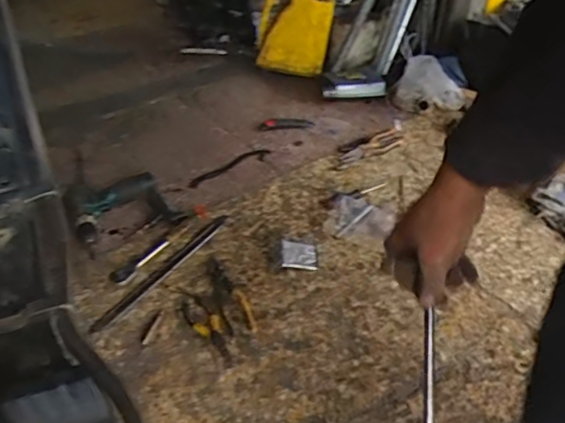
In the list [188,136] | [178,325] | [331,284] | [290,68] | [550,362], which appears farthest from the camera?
[290,68]

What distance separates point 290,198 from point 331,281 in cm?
29.3

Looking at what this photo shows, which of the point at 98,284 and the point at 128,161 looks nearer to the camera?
the point at 98,284

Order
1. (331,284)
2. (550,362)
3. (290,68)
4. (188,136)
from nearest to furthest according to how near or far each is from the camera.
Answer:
(550,362), (331,284), (188,136), (290,68)

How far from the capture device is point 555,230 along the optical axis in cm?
121.4

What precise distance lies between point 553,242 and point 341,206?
49.7cm

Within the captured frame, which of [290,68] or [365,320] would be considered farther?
[290,68]

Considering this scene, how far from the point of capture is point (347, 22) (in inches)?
70.54

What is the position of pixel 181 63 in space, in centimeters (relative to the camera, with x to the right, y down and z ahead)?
(-36.5, -53.7, 186.0)

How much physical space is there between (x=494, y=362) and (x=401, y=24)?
1.33m

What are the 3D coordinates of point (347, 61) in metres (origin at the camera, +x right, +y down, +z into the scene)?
(0.226, -0.523, 1.794)

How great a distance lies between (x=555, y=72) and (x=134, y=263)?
0.89 m

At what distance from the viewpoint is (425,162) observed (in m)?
1.42

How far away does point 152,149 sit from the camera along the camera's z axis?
141.4 cm

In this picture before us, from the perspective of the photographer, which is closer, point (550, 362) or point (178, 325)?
point (550, 362)

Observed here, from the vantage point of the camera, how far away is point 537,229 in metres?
1.22

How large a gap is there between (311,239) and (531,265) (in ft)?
1.59

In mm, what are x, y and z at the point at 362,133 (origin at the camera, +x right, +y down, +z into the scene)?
(241, -236, 1551)

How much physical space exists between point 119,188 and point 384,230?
631 mm

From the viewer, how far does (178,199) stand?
1.26 m

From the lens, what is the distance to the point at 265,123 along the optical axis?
1.56m

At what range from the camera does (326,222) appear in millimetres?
1217

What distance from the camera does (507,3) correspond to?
1.78 metres
